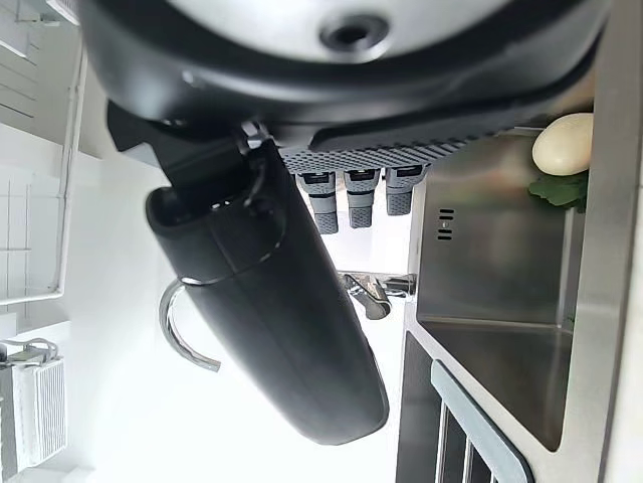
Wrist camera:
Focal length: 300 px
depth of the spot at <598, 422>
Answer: 126 millimeters
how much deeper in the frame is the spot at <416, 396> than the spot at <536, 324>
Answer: 72 millimeters
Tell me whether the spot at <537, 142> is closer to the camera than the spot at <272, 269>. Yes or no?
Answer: no
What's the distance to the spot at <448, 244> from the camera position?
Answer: 427 millimeters
